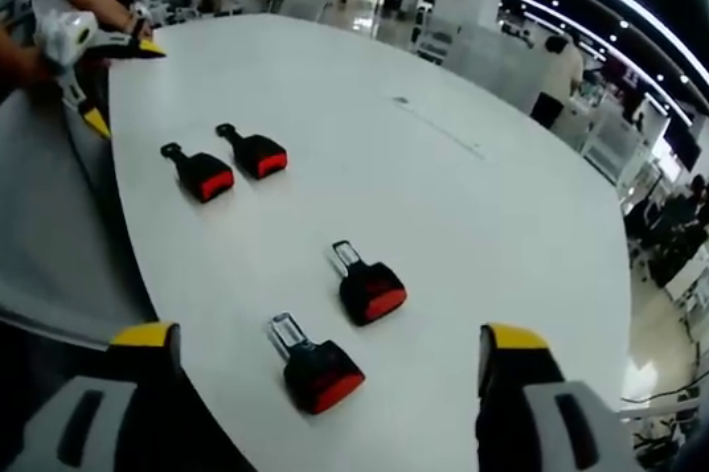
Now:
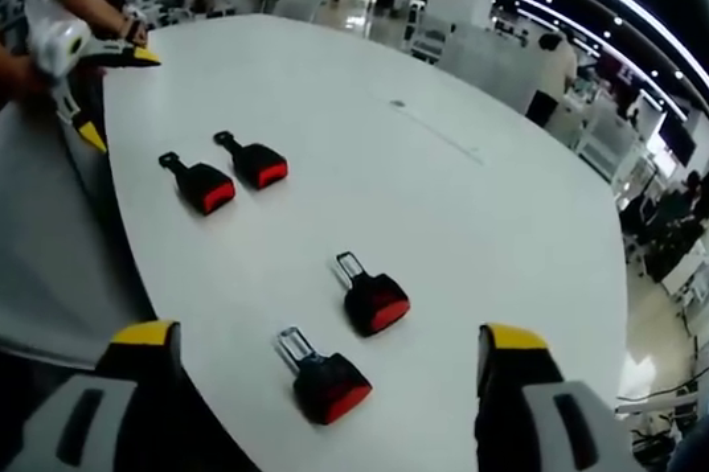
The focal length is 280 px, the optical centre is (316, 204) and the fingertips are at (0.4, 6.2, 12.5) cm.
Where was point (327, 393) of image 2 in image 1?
[317, 381]
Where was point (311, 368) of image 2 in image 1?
[302, 354]
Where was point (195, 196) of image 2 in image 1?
[193, 184]
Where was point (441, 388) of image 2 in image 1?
[438, 381]
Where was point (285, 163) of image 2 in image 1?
[284, 153]
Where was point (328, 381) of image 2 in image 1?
[318, 368]
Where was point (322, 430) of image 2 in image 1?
[312, 420]
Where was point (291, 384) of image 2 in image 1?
[282, 371]
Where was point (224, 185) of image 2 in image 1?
[223, 173]
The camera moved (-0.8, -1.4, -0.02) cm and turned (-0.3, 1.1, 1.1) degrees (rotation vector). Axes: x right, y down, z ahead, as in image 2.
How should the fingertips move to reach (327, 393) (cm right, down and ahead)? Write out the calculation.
Match in image 1: (317, 381)
Lens distortion: too large to triangulate
Estimated depth ≈ 17.2 cm
Right of the camera ≈ 0.8 cm
Down from the camera ≈ 14.0 cm
From the fingertips = (right, down, depth) - fingertips = (0.8, 14.0, 17.2) - (0.4, 6.2, 12.5) = (0.4, 7.8, 4.7) cm
Would the fingertips close on that exact spot? no
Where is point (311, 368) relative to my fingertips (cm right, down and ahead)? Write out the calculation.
Match in image 1: (302, 354)
Lens distortion: too large to triangulate
Estimated depth ≈ 19.4 cm
Right of the camera ≈ -0.4 cm
Down from the camera ≈ 12.9 cm
From the fingertips = (right, down, depth) - fingertips = (-0.4, 12.9, 19.4) - (0.4, 6.2, 12.5) = (-0.8, 6.7, 6.9) cm
Would the fingertips close on that exact spot? no
